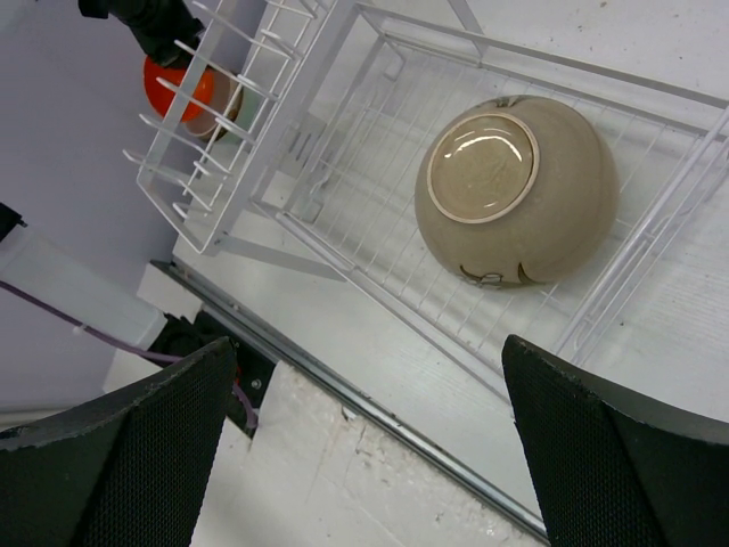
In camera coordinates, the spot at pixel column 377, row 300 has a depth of 20.0 inches.
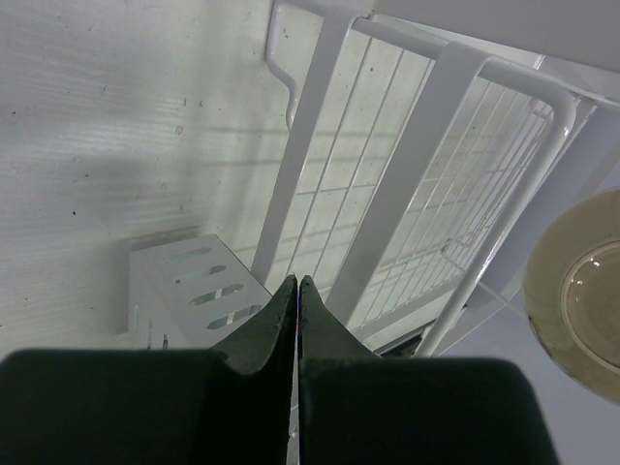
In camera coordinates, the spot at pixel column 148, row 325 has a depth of 7.5 inches.
